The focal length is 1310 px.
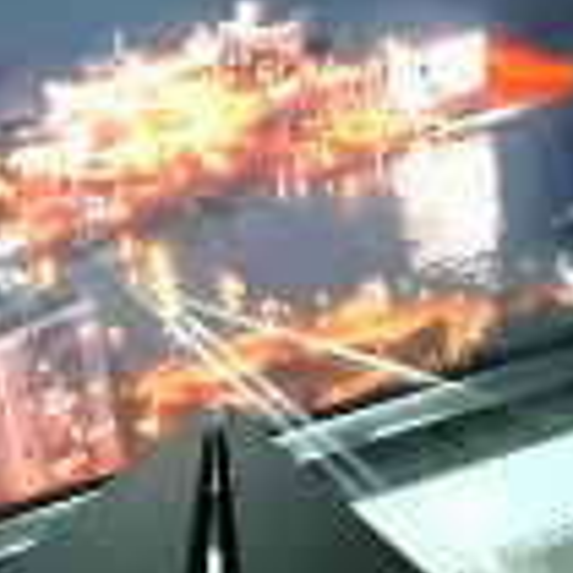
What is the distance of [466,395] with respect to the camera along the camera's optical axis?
0.460 metres

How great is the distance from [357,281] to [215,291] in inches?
1.94

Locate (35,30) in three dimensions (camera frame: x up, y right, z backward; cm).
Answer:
(7.1, -6.9, -35.6)

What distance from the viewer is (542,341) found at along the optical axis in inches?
18.41

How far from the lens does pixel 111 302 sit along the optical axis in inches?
15.39

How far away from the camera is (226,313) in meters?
0.408

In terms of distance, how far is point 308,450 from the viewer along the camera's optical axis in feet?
1.425

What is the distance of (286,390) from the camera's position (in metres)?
0.426

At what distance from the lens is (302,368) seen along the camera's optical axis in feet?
1.398

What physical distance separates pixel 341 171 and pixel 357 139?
1.1 cm

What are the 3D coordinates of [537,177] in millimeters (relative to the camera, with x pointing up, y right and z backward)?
(36, 83, -442)

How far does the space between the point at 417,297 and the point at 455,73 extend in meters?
0.074

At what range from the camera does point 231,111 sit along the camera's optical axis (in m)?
0.388

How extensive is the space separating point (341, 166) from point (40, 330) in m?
0.106

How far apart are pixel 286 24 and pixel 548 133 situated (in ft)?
0.341

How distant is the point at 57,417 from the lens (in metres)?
0.395

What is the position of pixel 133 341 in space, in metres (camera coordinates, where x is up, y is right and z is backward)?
(-0.017, -0.046, -0.398)

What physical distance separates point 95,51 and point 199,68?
0.104ft
